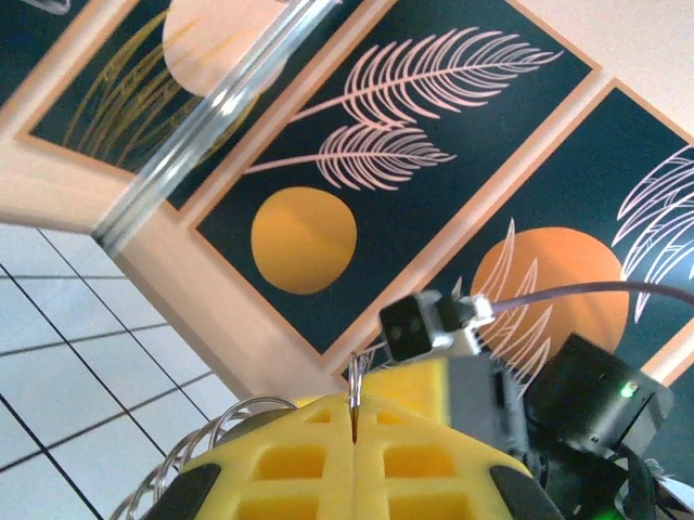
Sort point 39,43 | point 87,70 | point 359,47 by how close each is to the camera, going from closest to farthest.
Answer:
point 39,43
point 87,70
point 359,47

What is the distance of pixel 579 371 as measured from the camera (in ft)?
0.88

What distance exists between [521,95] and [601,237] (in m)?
0.25

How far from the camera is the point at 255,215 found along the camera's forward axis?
0.72 m

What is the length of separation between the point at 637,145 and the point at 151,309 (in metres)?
0.76

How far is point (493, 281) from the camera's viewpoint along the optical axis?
0.66 m

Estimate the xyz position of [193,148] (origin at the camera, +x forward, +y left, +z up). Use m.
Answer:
(0.722, 0.256, 0.192)

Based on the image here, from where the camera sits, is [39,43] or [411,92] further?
[411,92]

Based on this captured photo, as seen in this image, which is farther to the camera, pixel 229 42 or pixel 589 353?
pixel 229 42

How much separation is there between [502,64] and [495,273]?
327mm

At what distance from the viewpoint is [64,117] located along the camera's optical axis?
52.8 cm

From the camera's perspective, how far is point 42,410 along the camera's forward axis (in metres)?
0.37

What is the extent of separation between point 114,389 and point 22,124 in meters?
0.33

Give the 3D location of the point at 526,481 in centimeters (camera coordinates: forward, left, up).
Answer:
(6.1, -2.6, -3.1)

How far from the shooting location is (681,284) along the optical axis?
2.021ft

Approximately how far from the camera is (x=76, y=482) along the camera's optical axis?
1.113ft

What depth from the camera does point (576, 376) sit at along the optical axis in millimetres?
267

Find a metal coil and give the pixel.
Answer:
[179,460]
